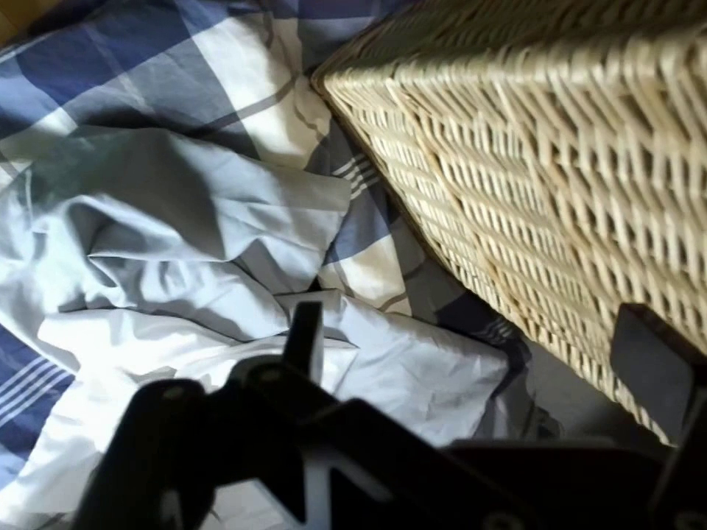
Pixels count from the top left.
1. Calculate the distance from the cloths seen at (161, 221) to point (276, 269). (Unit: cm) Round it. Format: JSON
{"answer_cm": 13}
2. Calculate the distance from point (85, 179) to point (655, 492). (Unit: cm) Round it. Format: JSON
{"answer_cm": 51}
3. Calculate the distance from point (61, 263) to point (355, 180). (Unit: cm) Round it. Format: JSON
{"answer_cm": 31}
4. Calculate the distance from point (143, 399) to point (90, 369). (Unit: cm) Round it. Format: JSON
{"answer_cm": 55}
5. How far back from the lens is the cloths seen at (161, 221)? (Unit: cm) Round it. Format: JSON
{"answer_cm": 51}
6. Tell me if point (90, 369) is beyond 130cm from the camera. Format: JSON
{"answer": false}
